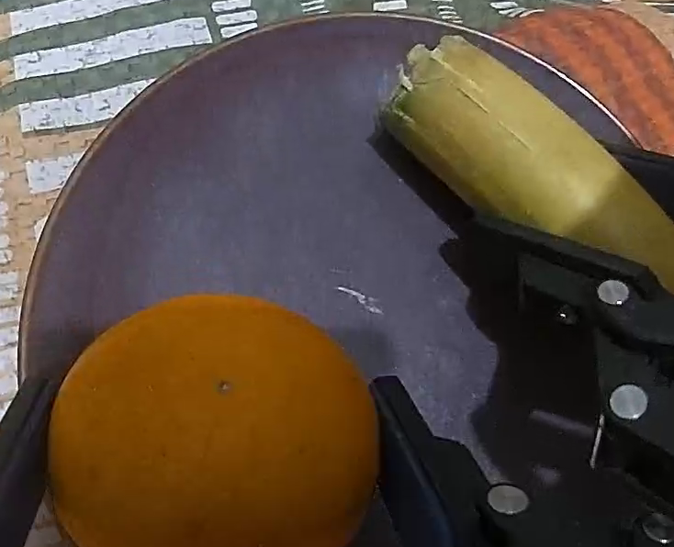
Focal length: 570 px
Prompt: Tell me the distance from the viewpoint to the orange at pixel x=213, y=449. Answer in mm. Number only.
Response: 82

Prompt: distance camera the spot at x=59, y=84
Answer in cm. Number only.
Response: 17.1

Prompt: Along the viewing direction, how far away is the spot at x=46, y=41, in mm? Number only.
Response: 175

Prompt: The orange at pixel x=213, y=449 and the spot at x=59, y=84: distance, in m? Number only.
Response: 0.151

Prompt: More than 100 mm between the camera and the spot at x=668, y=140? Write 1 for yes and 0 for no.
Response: 1

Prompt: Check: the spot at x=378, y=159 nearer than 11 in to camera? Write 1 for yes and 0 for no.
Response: 1

